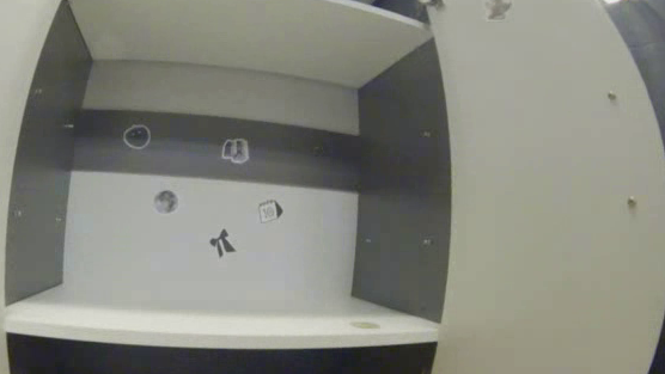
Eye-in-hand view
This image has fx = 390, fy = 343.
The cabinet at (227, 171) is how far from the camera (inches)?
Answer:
25.2 in
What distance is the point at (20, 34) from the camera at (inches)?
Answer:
9.1 in
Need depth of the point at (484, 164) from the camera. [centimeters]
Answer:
41.6 cm
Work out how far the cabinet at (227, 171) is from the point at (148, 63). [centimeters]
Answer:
27.3 cm
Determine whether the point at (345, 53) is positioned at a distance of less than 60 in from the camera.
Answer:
Yes
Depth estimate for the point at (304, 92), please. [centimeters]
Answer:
72.2 cm
